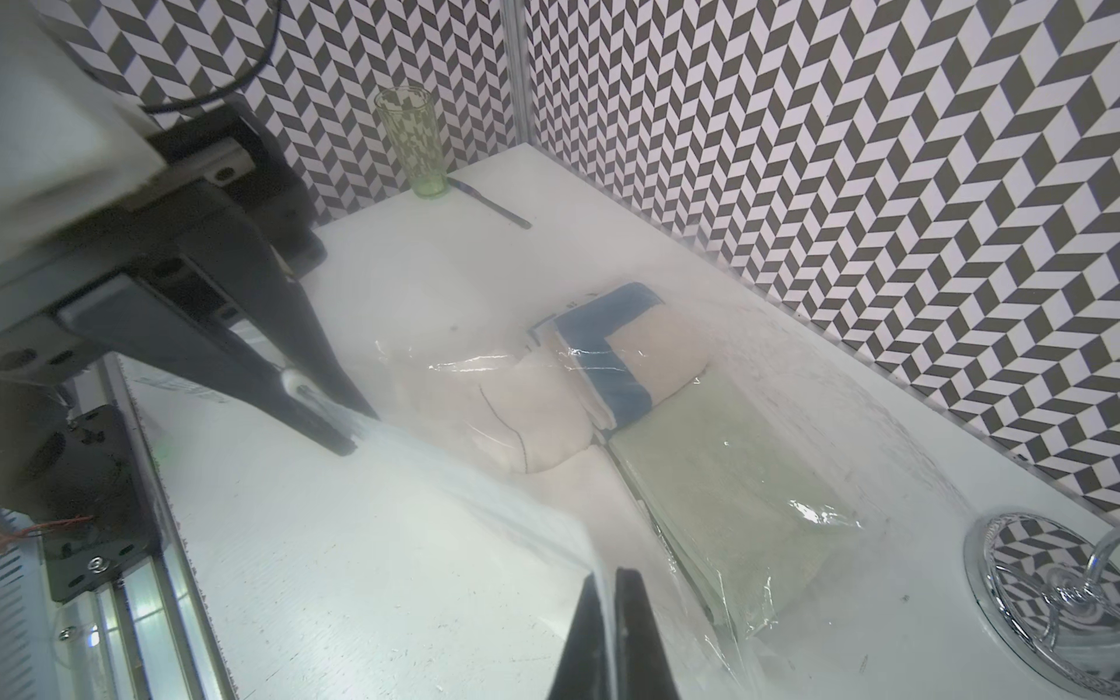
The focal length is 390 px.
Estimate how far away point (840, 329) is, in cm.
53.2
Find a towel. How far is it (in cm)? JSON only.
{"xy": [632, 353], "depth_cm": 50.8}
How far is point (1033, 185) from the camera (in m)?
0.346
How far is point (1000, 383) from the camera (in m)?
0.425
